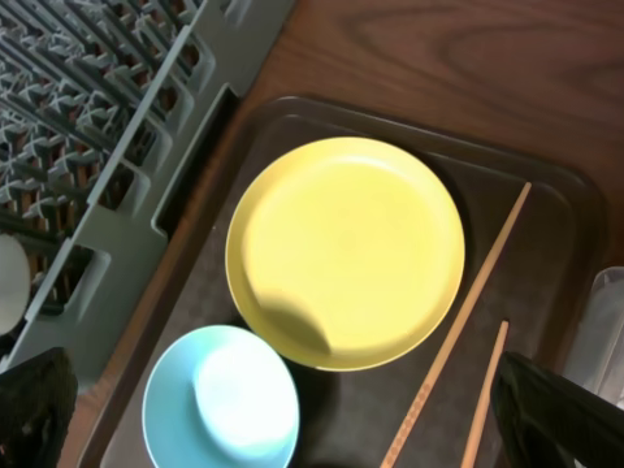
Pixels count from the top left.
**Given the spot at pixel [276, 200] and the spot at pixel [450, 285], return the one closer to the camera.
a: the spot at pixel [276, 200] b: the spot at pixel [450, 285]**
b

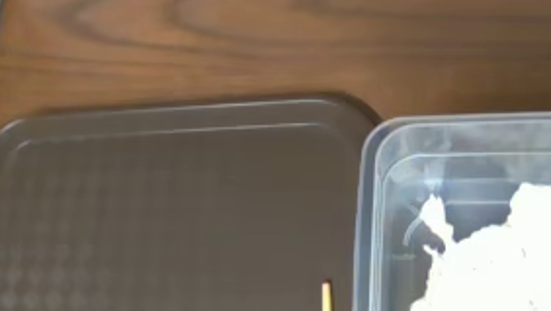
**Given the spot at pixel [219, 69] and the spot at pixel [374, 237], return the one closer to the camera.
a: the spot at pixel [219, 69] b: the spot at pixel [374, 237]**
b

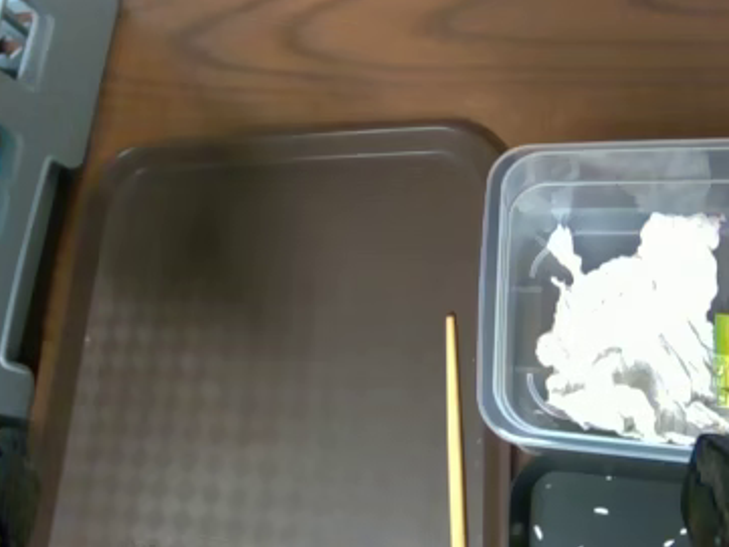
**Given the spot at pixel [295, 87] and the spot at pixel [534, 239], return the one closer to the camera.
a: the spot at pixel [534, 239] b: the spot at pixel [295, 87]**
a

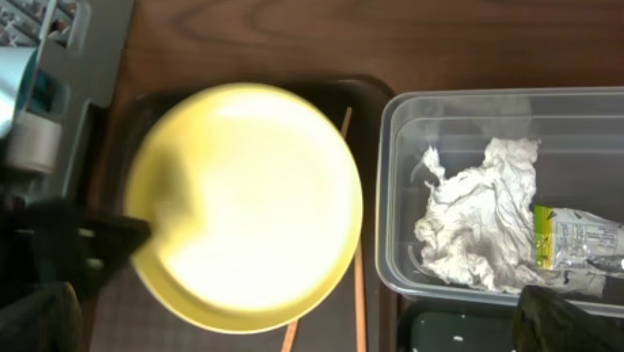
**Given the spot at pixel [215, 142] and the spot at pixel [105, 193], return the one closer to the camera.
a: the spot at pixel [215, 142] b: the spot at pixel [105, 193]**
a

